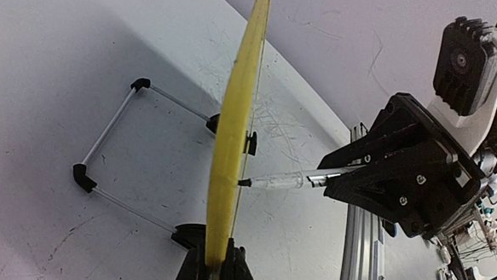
Can you see if the marker at pixel (315, 178) is left of the fingertips? Reply YES or NO.
NO
How far is it, along the gripper's heading, from the fingertips to the marker at pixel (315, 178)? Round it. Write numbers in words.
six centimetres
